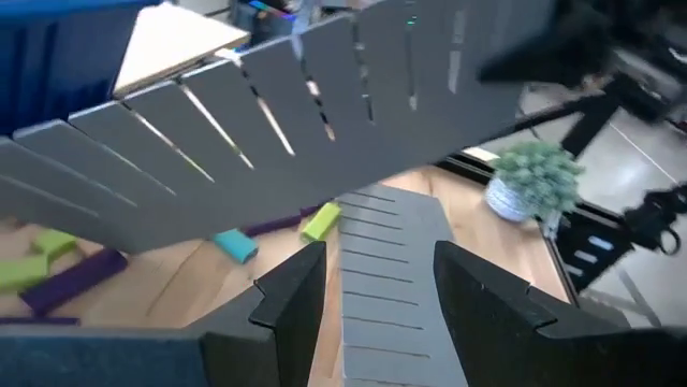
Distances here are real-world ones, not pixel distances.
distance between pixel (240,134) and pixel (219,208): 8.2 cm
closer to viewer pixel (509,213) vs pixel (102,202): Pixel (102,202)
proximity winner pixel (419,259) vs pixel (219,208): Pixel (219,208)
pixel (240,134) observed depth: 23.2 cm
pixel (41,86) depth (from camera): 36.4 cm
pixel (155,147) depth: 22.3 cm
pixel (509,213) → pixel (155,147) length: 56.1 cm
